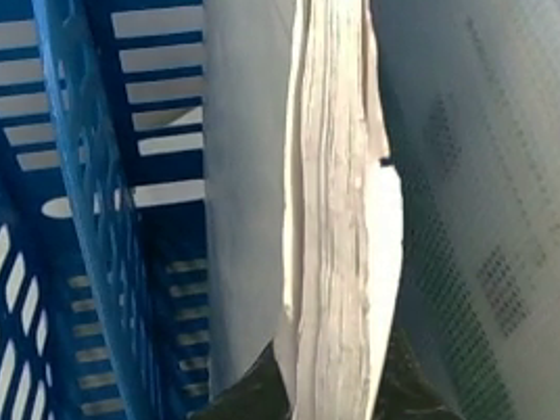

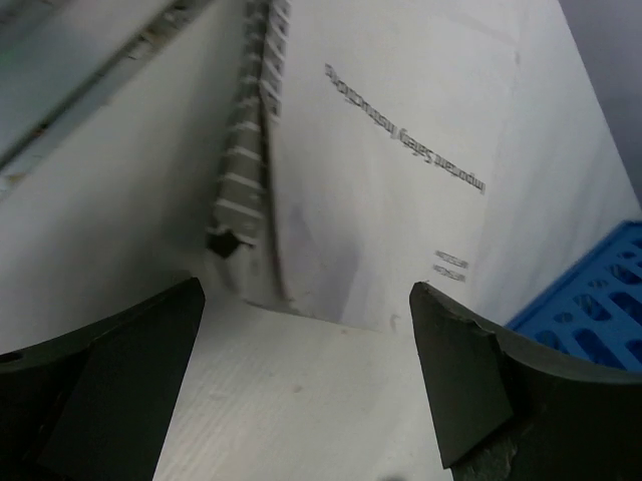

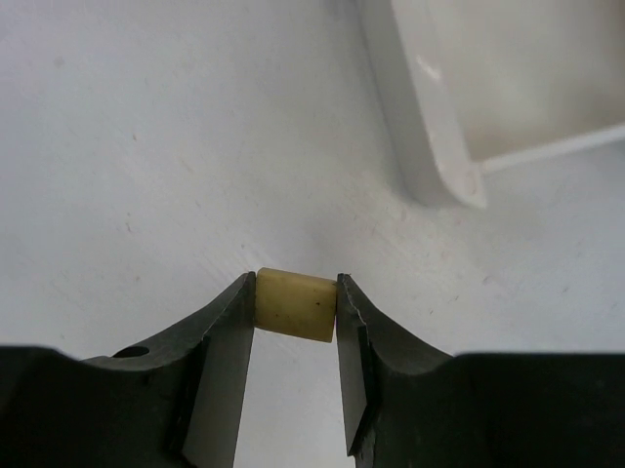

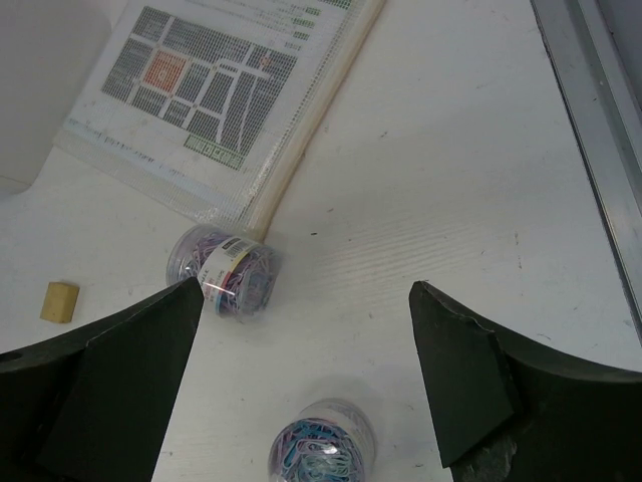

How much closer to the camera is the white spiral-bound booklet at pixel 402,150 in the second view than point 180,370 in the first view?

20cm

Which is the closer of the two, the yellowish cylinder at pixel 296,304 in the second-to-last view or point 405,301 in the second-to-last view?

the yellowish cylinder at pixel 296,304 in the second-to-last view

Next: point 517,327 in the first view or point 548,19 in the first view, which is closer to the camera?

point 548,19 in the first view

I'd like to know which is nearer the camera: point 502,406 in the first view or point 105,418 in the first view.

point 502,406 in the first view

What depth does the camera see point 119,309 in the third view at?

25cm

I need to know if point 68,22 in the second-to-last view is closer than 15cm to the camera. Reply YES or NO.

NO

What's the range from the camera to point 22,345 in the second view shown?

12cm

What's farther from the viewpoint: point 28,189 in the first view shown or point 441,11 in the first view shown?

point 28,189 in the first view shown

